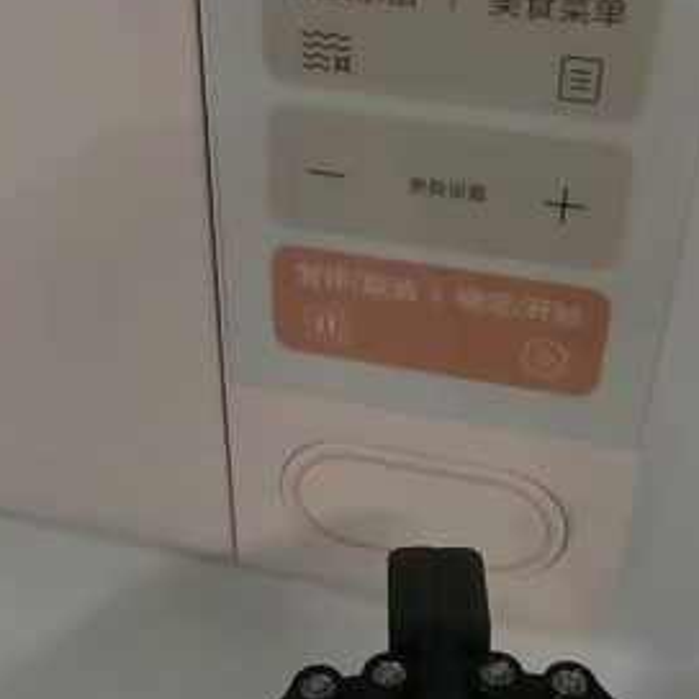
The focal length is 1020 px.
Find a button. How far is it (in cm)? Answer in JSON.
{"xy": [427, 510], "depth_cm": 20.5}
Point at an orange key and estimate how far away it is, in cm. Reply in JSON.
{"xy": [438, 325], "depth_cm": 18.0}
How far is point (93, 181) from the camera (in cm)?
18.3
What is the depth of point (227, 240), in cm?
18.1
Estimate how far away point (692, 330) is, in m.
0.329
